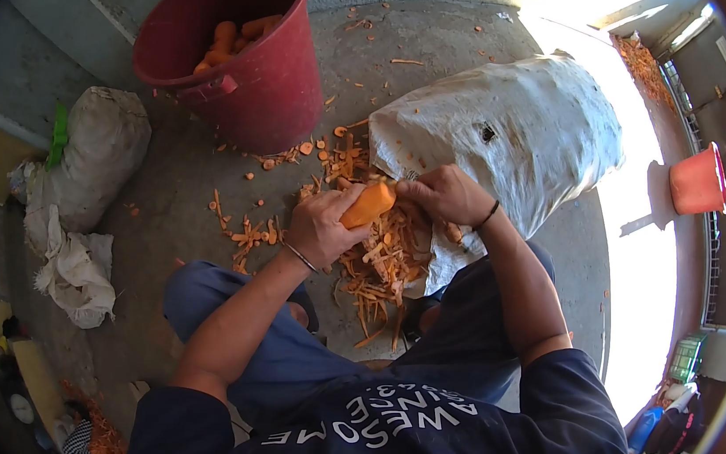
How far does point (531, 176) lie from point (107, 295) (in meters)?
1.399

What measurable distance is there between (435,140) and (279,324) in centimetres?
58.1

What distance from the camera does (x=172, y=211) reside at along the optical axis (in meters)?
0.820

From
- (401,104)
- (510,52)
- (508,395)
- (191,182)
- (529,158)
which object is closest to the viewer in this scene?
(508,395)

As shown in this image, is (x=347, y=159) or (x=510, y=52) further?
(x=510, y=52)

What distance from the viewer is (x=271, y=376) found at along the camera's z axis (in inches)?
14.62

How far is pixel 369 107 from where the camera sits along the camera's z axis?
0.853 m

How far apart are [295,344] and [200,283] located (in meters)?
0.191

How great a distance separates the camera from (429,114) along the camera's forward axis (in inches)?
26.39

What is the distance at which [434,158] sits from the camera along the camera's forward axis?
0.726m

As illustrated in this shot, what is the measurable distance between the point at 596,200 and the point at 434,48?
965mm

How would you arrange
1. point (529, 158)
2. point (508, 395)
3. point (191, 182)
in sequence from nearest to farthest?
1. point (508, 395)
2. point (529, 158)
3. point (191, 182)

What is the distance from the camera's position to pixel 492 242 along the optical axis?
1.112 feet

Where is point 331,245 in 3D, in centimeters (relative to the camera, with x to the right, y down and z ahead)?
(-4.2, 2.5, 35.9)

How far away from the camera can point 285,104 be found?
0.593m

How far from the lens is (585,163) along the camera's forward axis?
550 millimetres

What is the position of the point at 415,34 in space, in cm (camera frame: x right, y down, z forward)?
(22.6, -78.8, 89.4)

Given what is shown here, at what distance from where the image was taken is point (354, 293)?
0.811m

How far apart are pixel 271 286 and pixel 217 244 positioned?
0.607 m

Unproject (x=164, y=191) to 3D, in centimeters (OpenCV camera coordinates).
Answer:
(-74.9, -12.8, 81.7)

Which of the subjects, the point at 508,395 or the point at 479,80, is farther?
the point at 479,80

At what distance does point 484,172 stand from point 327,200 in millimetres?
469

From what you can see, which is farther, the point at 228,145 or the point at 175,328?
the point at 228,145
